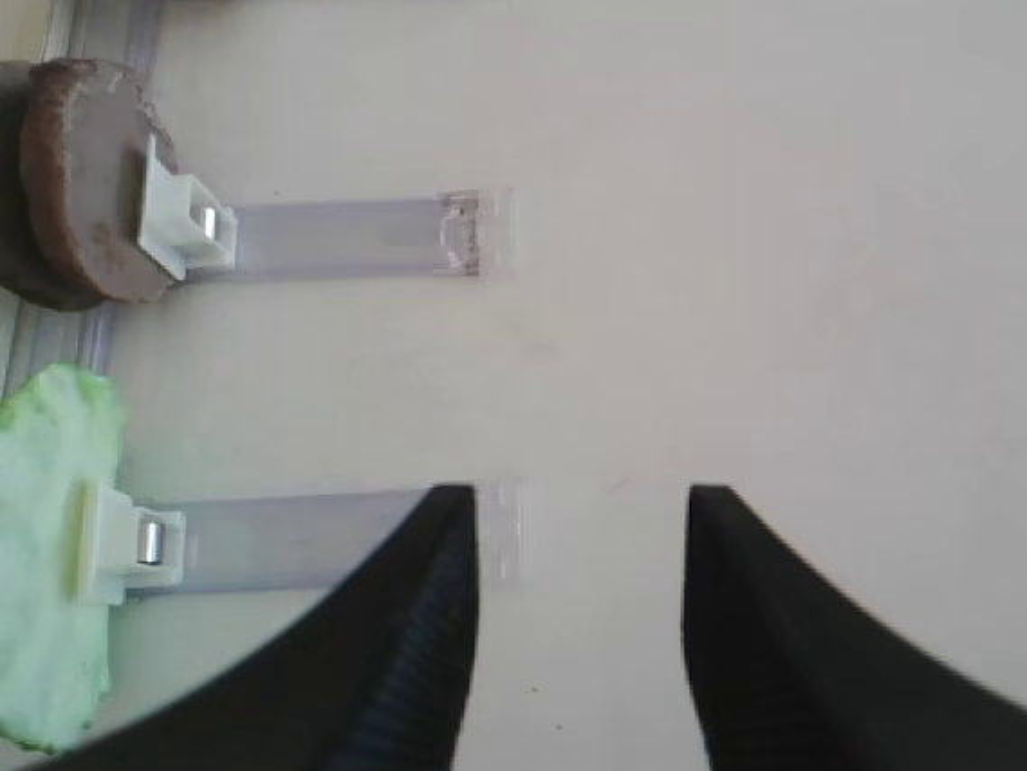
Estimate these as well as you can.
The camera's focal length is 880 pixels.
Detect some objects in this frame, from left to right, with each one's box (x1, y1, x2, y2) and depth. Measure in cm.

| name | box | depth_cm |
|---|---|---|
| brown round object | [0, 61, 101, 311] | 30.1 |
| green foam piece | [0, 365, 126, 751] | 27.9 |
| brown round object | [22, 60, 177, 302] | 29.7 |
| white plastic clip | [78, 480, 186, 605] | 29.6 |
| clear plastic strip | [134, 480, 520, 598] | 33.2 |
| white plastic clip | [137, 135, 238, 280] | 33.7 |
| clear plastic strip | [190, 191, 482, 282] | 37.5 |

